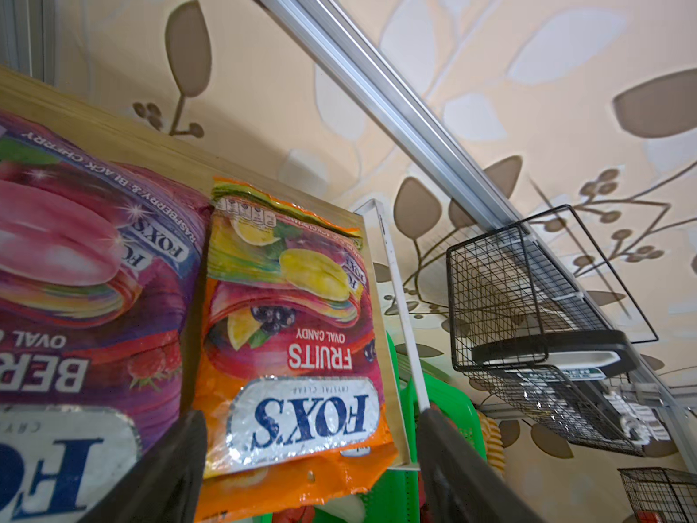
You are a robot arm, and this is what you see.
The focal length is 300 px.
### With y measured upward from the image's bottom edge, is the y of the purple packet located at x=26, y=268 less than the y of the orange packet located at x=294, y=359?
No.

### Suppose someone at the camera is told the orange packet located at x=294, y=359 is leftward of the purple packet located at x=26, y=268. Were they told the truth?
No.

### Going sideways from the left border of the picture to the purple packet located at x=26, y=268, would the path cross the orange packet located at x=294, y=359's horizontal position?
No.

